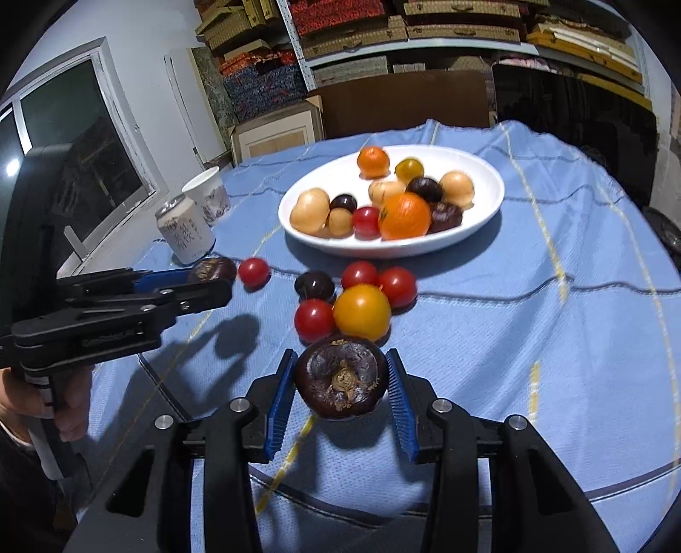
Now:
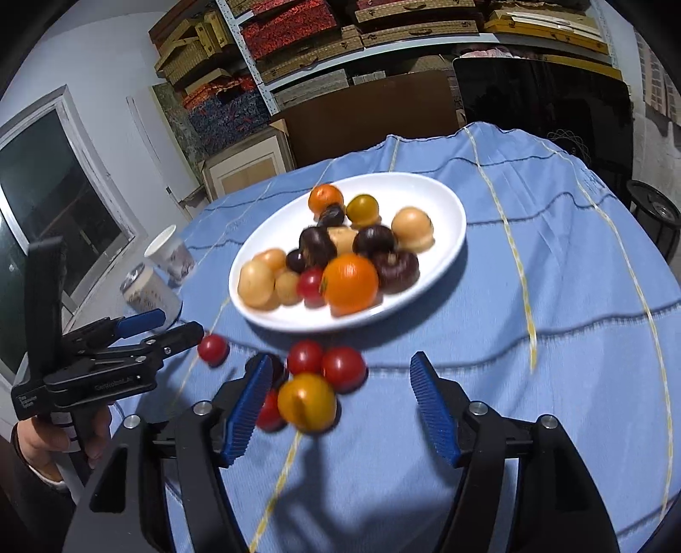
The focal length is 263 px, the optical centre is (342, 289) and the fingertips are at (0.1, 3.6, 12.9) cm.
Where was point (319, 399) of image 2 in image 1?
[378, 307]
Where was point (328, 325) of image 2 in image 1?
[388, 244]
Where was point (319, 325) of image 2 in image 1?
[379, 244]
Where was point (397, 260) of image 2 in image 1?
[446, 207]
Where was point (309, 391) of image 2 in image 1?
[369, 298]
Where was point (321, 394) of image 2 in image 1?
[380, 303]
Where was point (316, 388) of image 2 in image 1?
[376, 297]
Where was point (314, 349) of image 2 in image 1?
[370, 268]
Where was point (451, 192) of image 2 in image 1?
[490, 167]
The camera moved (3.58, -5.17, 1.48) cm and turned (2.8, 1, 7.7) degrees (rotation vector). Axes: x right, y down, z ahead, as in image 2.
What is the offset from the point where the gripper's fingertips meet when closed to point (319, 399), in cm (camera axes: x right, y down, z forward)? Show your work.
Match in image 1: (378, 307)
Lens distortion: too large to triangulate
Depth ≈ 14.9 cm
Right of the camera ≈ -1.4 cm
Down from the camera ≈ 6.7 cm
From the fingertips = (right, down, depth) - fingertips = (-1.4, 6.7, 14.9) - (0.1, 3.6, 12.9) = (-1.5, 3.1, 2.0) cm
Between the fingers? no
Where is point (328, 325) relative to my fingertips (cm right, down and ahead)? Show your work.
Match in image 1: (388, 244)
Lens distortion: small
With the camera's turn undone = (388, 244) rotated by (-2.8, -1, -7.7) degrees = (377, 252)
Parallax in y = 252 - 325 = -73 px
Pixels from centre = 252 - 289 = -37 px
Depth = (focal length * move down - pixels from centre * move ahead) / parallax = (263 * (-5.17) - (-37) * 1.48) / (-73) = (-1359.71 - (-54.76)) / (-73) = -1304.95 / (-73) = 17.9 cm
Right of the camera = (x - centre x) * depth / focal length = (328 - 342) * 17.9 / 263 = -1.0 cm
Down from the camera = (y - centre y) * depth / focal length = (325 - 289) * 17.9 / 263 = 2.5 cm
From the fingertips = (right, down, depth) - fingertips = (-1.0, 2.5, 17.9) - (0.1, 3.6, 12.9) = (-1.1, -1.1, 5.0) cm
Between the fingers? no
